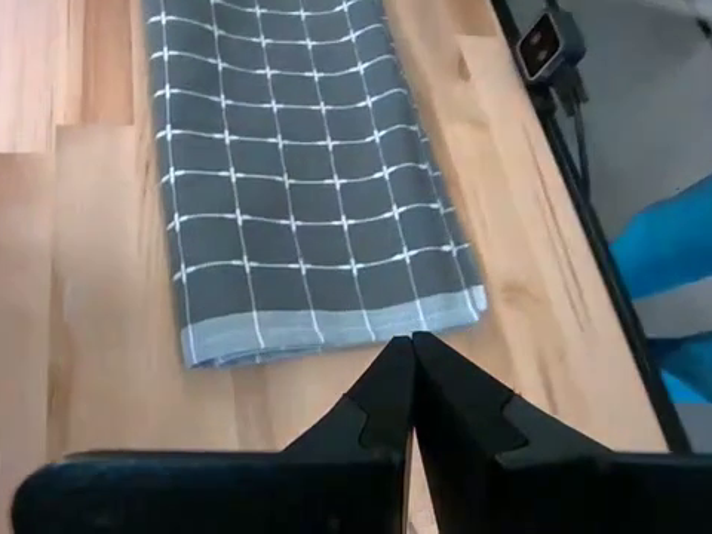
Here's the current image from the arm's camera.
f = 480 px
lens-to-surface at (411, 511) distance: 271 mm
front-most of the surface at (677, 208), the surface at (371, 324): the surface at (371, 324)
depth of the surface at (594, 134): 1598 mm
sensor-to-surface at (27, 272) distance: 260 mm
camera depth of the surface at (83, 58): 320 mm
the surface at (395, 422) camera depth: 64 mm
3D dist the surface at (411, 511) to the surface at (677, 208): 995 mm
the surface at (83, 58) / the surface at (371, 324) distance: 256 mm
